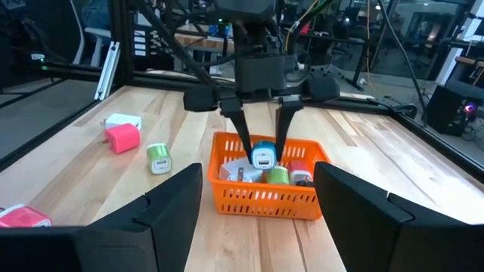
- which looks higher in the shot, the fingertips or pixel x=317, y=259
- the fingertips
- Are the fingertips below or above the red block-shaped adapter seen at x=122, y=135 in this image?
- below
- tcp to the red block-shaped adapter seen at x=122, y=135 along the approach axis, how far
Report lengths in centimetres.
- approx. 24.3 cm
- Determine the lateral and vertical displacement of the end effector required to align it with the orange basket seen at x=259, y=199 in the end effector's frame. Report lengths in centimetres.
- 1.1 cm to the right; 11.2 cm down
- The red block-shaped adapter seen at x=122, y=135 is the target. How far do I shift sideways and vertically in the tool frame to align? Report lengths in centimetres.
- 18.6 cm to the left; 7.5 cm down
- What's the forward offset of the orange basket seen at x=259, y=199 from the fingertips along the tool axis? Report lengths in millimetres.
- approx. 138 mm
